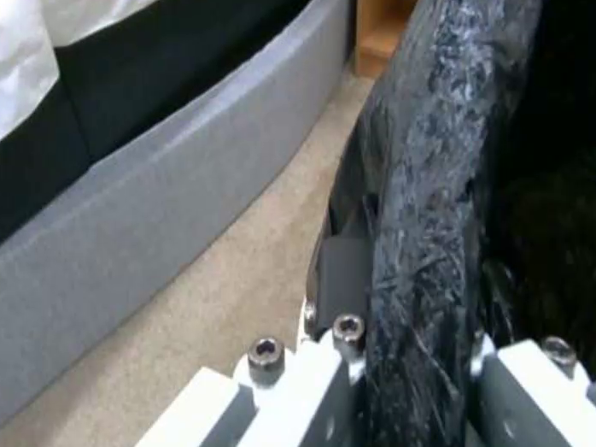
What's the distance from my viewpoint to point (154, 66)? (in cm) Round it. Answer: Approx. 61 centimetres
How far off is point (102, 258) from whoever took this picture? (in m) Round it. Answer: Approx. 0.60 metres
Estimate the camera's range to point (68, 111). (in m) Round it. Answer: Approx. 0.53 metres
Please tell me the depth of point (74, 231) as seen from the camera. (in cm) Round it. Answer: Approx. 56 centimetres
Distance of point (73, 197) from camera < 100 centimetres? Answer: Yep
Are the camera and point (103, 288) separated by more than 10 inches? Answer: Yep
